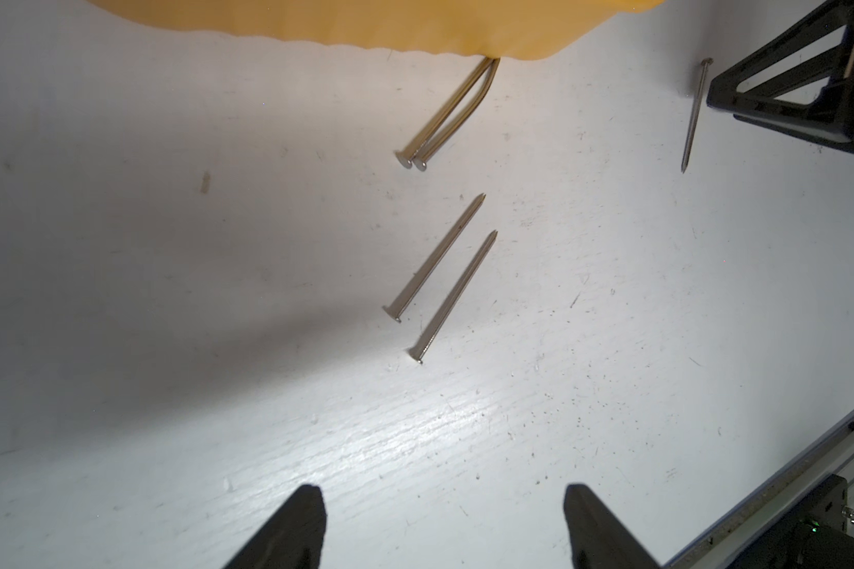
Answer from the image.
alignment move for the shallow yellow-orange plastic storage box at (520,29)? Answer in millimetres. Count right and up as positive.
30, 118

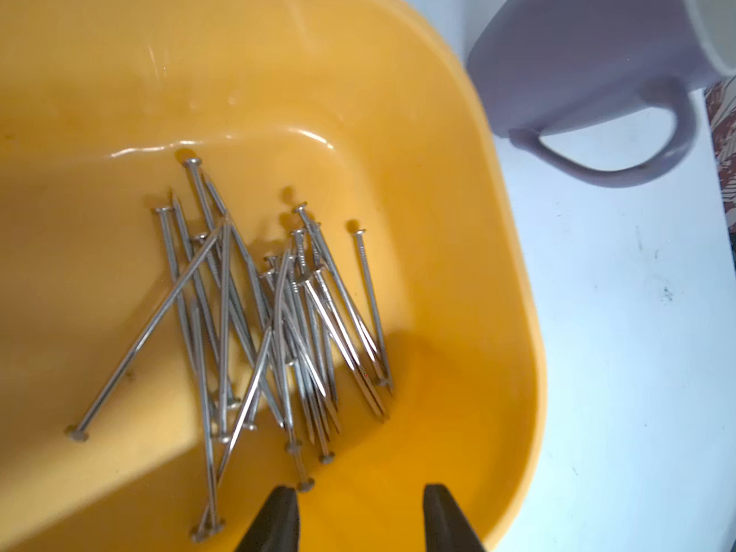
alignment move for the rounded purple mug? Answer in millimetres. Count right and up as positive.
101, 105

